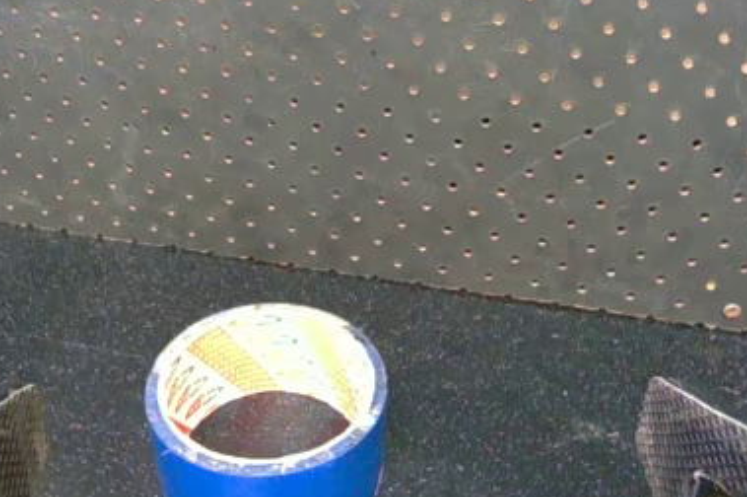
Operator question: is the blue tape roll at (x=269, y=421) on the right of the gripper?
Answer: No
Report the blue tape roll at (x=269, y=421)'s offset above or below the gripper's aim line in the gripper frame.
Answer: 6.1 inches down
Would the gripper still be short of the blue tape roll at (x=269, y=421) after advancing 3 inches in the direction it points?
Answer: Yes
